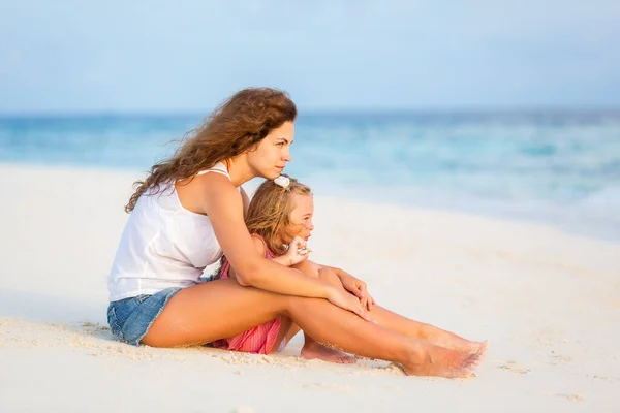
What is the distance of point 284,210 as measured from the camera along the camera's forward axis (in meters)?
4.12

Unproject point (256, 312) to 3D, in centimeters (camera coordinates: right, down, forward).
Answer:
(-26, 51, 378)

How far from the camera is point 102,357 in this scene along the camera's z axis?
3.59 m

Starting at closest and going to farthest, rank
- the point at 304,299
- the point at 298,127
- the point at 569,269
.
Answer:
the point at 304,299, the point at 569,269, the point at 298,127

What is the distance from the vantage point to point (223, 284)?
12.5 feet

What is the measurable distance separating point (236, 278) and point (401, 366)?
91cm

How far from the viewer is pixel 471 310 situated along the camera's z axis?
5.70m

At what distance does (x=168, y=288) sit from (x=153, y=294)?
0.08 m

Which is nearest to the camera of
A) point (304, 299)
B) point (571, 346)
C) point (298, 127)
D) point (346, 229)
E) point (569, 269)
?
point (304, 299)

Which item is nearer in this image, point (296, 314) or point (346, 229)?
point (296, 314)

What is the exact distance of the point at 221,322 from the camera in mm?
3795

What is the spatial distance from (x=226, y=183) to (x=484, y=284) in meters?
3.38

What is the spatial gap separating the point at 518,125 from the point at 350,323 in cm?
2847

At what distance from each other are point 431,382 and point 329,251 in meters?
4.15

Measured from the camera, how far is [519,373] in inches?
157

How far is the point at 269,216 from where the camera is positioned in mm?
4117

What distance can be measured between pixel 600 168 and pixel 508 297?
12.0 metres

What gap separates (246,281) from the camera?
12.0 ft

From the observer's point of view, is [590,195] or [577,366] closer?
[577,366]

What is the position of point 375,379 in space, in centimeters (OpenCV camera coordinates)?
(30, 78, 355)

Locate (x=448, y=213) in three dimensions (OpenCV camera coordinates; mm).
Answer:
(1934, 93, 10891)

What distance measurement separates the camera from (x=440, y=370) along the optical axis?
3666 mm

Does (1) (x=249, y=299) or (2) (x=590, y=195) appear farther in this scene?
(2) (x=590, y=195)
